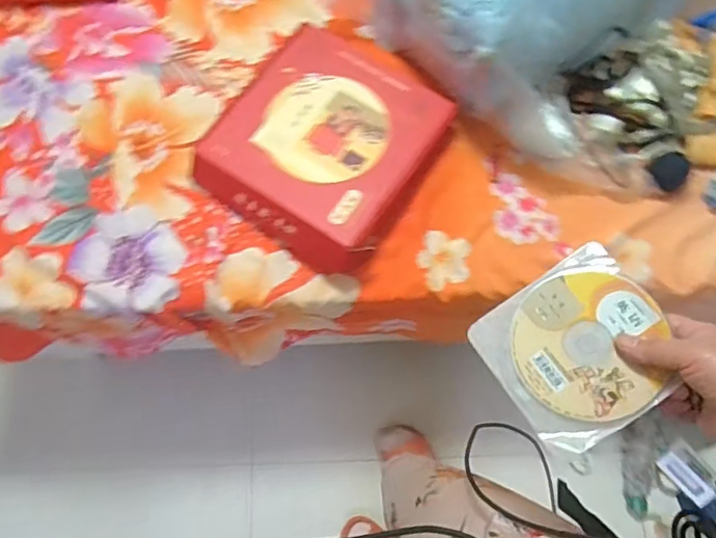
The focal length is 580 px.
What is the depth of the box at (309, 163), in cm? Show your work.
Opposite edges: (375, 64), (264, 233)
Real size ≈ 28.7 cm
Size in pixels = √((375 − 264)² + (233 − 64)²) = 202 px
Depth = focal length × real size ÷ size in pixels = 580 × 28.7 ÷ 202 = 82.4 cm
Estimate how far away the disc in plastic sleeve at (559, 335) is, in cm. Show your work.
Opposite edges: (511, 400), (654, 299)
Real size ≈ 13.7 cm
Size in pixels = √((654 − 511)² + (400 − 299)²) = 175 px
Depth = focal length × real size ÷ size in pixels = 580 × 13.7 ÷ 175 = 45.4 cm
